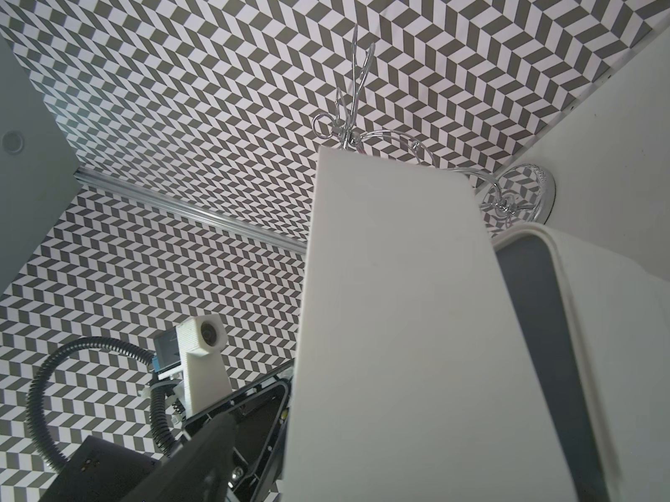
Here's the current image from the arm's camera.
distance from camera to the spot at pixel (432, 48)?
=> Estimated at 43.0 cm.
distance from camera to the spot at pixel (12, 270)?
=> Estimated at 67.0 cm.
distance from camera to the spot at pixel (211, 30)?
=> Estimated at 46.1 cm.
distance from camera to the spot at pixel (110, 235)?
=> Estimated at 77.9 cm.
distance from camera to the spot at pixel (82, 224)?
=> Estimated at 76.5 cm.
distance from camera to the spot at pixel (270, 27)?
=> Estimated at 44.2 cm.
